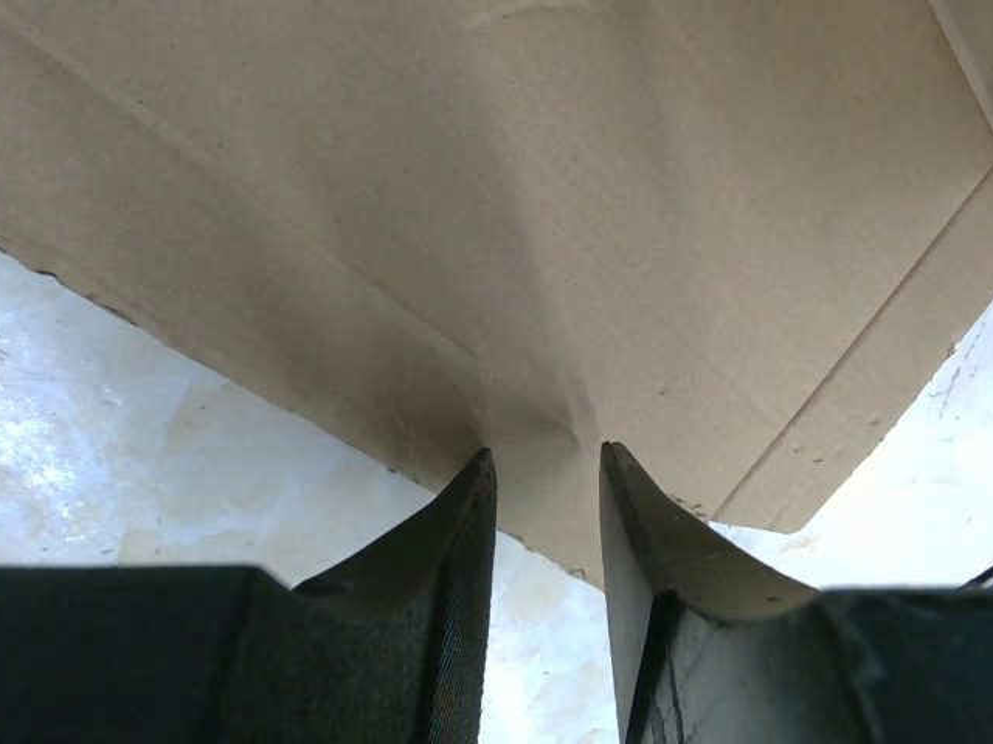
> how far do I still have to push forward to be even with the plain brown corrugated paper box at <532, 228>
3.0 cm.
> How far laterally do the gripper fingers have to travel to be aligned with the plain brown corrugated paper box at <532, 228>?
0.4 cm left.
